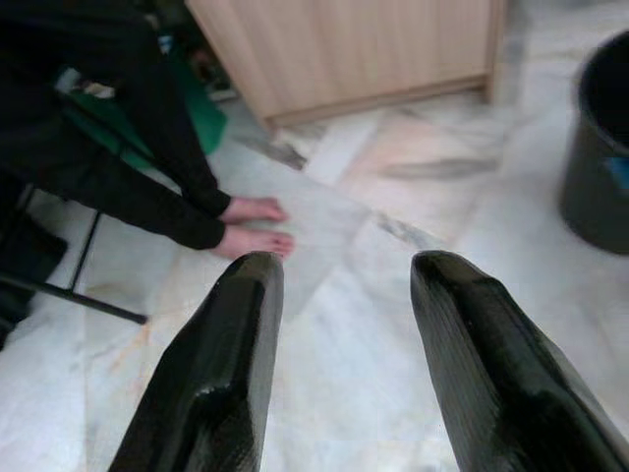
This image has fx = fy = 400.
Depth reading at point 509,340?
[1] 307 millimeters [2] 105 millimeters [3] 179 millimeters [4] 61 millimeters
[4] 61 millimeters
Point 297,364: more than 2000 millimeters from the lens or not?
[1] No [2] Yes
[1] No
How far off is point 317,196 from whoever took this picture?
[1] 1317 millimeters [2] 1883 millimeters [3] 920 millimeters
[3] 920 millimeters
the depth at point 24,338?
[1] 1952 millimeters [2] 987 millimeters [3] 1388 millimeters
[2] 987 millimeters
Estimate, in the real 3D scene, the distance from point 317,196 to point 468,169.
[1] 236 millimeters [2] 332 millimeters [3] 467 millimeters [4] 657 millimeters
[2] 332 millimeters
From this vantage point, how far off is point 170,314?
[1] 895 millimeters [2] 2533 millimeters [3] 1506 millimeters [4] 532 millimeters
[1] 895 millimeters
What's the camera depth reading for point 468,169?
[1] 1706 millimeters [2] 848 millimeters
[2] 848 millimeters
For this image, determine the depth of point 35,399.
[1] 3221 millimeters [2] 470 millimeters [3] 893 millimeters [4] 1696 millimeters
[3] 893 millimeters
